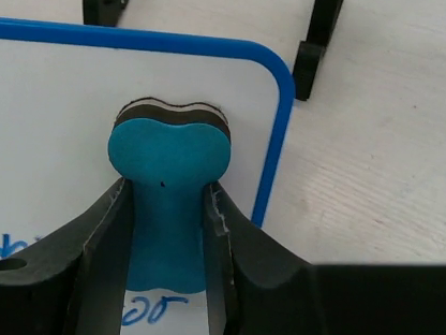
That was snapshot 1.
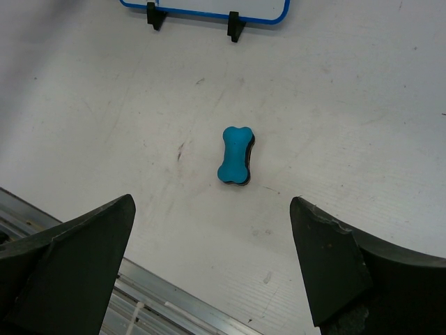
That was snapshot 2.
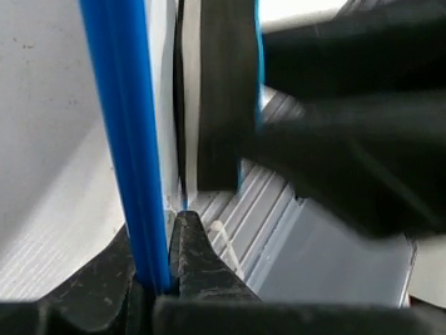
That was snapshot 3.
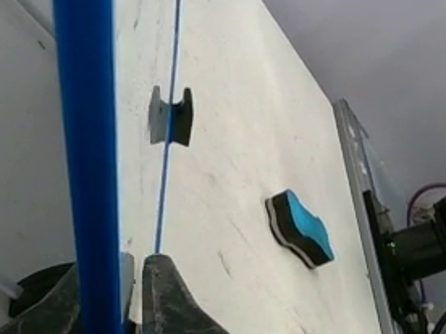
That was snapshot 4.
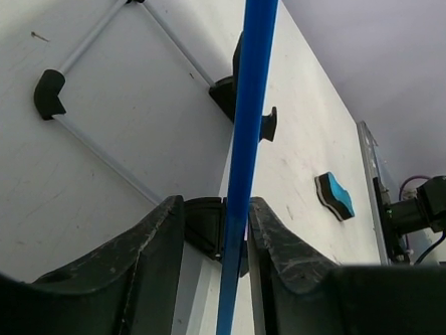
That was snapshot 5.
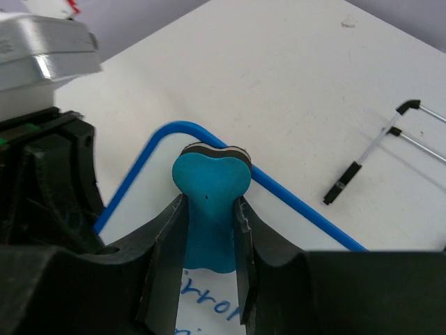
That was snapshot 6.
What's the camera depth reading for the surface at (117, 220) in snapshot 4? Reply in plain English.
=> The surface at (117, 220) in snapshot 4 appears at a camera distance of 7.9 centimetres.
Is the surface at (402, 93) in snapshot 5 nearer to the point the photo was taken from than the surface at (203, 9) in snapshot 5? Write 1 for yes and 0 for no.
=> 0
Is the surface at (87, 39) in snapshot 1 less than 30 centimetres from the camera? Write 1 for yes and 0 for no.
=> 1
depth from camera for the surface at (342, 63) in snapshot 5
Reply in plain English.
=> The surface at (342, 63) in snapshot 5 has a depth from the camera of 86.2 centimetres.
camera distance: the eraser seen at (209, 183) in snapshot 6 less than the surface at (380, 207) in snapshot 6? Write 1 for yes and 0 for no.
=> 1
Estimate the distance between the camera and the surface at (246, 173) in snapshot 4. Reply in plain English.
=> The surface at (246, 173) in snapshot 4 lies at roughly 47.7 centimetres from the camera.
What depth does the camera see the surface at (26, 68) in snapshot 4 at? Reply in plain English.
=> Seen from the camera, the surface at (26, 68) in snapshot 4 lies at a depth of 28.0 centimetres.
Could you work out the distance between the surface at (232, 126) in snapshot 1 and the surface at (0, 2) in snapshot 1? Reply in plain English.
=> The vector from the surface at (232, 126) in snapshot 1 to the surface at (0, 2) in snapshot 1 has a length of 28.4 centimetres.
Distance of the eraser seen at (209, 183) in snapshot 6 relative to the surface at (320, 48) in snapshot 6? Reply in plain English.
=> From the surface at (320, 48) in snapshot 6 to the eraser seen at (209, 183) in snapshot 6 it is 48.8 centimetres.
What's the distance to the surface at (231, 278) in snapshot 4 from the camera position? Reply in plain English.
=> The camera depth at the surface at (231, 278) in snapshot 4 is 37.5 centimetres.
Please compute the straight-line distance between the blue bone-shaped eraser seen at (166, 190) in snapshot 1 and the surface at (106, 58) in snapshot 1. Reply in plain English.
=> In the real scene, the blue bone-shaped eraser seen at (166, 190) in snapshot 1 and the surface at (106, 58) in snapshot 1 are separated by 4.8 centimetres, point to point.
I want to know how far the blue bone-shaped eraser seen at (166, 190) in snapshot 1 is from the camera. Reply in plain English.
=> Measured from the camera, the blue bone-shaped eraser seen at (166, 190) in snapshot 1 is 13.5 centimetres away.
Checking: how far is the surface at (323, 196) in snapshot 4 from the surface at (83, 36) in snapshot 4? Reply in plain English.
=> A straight line from the surface at (323, 196) in snapshot 4 to the surface at (83, 36) in snapshot 4 would be 60.0 centimetres long.
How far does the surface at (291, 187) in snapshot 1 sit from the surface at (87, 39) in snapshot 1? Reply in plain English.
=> Straight-line distance, the surface at (87, 39) in snapshot 1 to the surface at (291, 187) in snapshot 1: 15.7 centimetres.
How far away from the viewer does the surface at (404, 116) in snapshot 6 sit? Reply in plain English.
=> The surface at (404, 116) in snapshot 6 has a depth from the camera of 42.6 centimetres.
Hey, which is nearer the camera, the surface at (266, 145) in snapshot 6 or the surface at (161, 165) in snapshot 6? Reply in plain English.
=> In the comparison between the surface at (266, 145) in snapshot 6 and the surface at (161, 165) in snapshot 6, the closer to the camera is the surface at (161, 165) in snapshot 6.
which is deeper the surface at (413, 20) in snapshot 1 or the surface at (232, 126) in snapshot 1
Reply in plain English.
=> Comparing how far the surface at (413, 20) in snapshot 1 and the surface at (232, 126) in snapshot 1 are from the camera, the farther is the surface at (413, 20) in snapshot 1.
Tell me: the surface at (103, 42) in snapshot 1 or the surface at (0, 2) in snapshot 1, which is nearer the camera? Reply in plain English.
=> Between the surface at (103, 42) in snapshot 1 and the surface at (0, 2) in snapshot 1, the lens is nearest to the surface at (103, 42) in snapshot 1.
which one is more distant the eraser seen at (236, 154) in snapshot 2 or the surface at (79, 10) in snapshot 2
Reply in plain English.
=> Comparing how far the eraser seen at (236, 154) in snapshot 2 and the surface at (79, 10) in snapshot 2 are from the camera, the farther is the surface at (79, 10) in snapshot 2.
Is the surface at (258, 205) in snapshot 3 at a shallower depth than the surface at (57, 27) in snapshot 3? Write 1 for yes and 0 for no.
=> 0
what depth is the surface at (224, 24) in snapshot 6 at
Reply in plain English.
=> From the look of it, the surface at (224, 24) in snapshot 6 is 57.4 centimetres from the camera.
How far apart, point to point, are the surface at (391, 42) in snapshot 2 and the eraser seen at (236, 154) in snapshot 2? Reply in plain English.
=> The 3D distance between the surface at (391, 42) in snapshot 2 and the eraser seen at (236, 154) in snapshot 2 comes to 23.9 centimetres.
